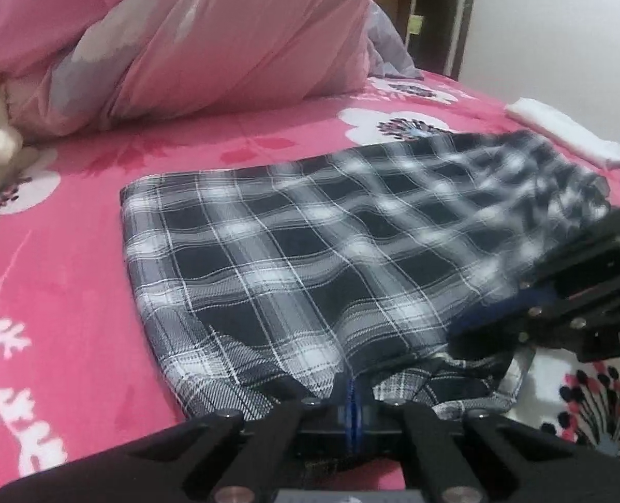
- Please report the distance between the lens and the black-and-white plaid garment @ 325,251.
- Around 245 mm
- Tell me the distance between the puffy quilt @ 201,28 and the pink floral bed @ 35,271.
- Around 315 mm
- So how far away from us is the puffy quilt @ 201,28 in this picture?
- Around 379 mm
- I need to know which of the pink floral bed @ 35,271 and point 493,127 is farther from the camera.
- Point 493,127
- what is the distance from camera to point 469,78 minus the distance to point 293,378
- Around 1887 mm
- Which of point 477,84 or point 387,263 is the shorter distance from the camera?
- Point 387,263
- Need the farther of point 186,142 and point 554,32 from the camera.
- Point 554,32
